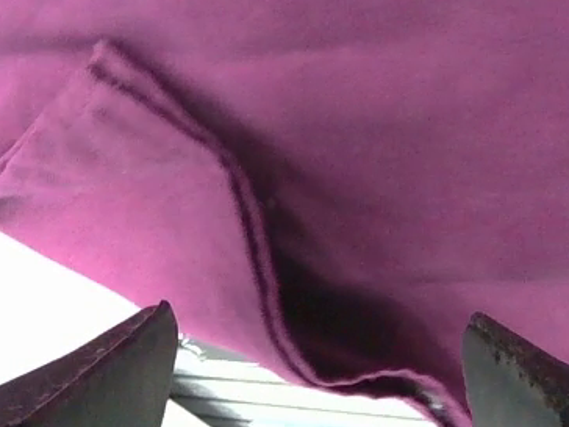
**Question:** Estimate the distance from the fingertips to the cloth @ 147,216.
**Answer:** 5.2 cm.

